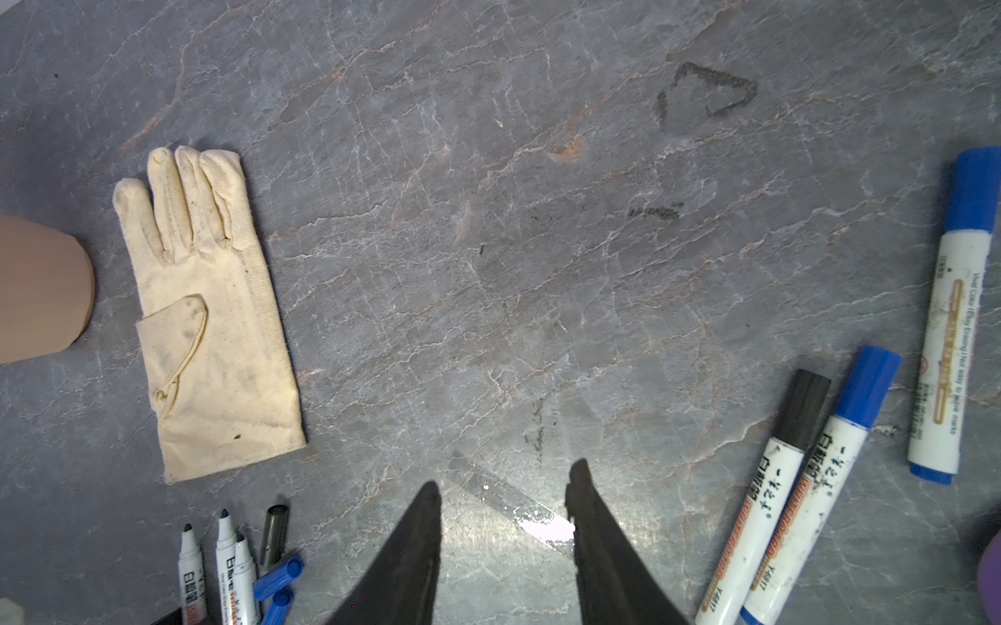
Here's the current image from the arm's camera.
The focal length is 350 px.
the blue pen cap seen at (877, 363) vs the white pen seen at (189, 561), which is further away The white pen.
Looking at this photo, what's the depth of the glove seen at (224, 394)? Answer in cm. About 26.8 cm.
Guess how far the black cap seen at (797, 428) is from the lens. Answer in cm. About 16.4 cm.
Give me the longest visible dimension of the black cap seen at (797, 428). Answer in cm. About 3.4 cm.
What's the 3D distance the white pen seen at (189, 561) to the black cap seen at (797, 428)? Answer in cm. About 42.3 cm.
